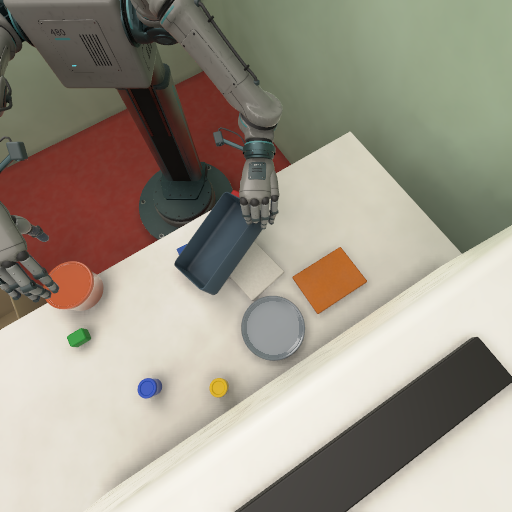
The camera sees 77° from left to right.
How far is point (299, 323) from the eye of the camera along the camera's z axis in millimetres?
753

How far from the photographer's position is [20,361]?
754mm

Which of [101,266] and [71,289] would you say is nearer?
[71,289]

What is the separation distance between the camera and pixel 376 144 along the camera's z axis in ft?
3.763

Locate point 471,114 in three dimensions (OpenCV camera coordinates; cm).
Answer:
(52.8, -34.7, 78.2)

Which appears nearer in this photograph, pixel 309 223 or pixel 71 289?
pixel 71 289

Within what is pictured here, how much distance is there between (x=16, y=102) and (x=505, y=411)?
228.9 centimetres

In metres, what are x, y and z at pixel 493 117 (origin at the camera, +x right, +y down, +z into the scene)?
(0.551, -0.321, 0.740)

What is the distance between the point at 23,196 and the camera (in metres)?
1.906

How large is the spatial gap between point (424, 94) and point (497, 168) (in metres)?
0.273

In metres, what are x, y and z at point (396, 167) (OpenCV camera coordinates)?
(0.492, -0.310, 1.119)

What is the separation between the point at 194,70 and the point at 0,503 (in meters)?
2.301

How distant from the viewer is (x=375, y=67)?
966 millimetres

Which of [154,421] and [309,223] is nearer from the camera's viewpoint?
[154,421]

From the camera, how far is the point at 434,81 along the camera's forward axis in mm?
822

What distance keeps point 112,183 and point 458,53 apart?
1.775m

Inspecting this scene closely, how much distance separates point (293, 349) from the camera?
0.732 metres

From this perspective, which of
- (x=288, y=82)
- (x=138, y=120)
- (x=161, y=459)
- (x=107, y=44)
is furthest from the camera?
(x=288, y=82)

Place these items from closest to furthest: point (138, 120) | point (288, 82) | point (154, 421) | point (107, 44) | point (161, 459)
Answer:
point (161, 459)
point (154, 421)
point (107, 44)
point (138, 120)
point (288, 82)

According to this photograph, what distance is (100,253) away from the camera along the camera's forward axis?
1.768 m

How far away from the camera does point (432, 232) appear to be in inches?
32.41

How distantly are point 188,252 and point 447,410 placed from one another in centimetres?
61.2

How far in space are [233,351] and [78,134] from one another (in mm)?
1965
